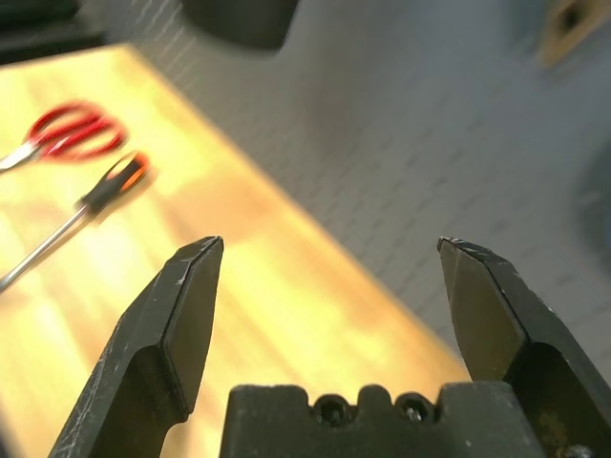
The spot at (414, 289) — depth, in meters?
Approximately 0.319 meters
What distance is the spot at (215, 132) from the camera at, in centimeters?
Approximately 45.5 centimeters
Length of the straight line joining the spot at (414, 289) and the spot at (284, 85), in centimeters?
Approximately 21.0 centimeters
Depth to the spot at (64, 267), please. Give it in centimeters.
Approximately 31.6 centimeters
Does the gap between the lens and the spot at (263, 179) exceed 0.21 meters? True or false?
True
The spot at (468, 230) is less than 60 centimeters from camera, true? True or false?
True
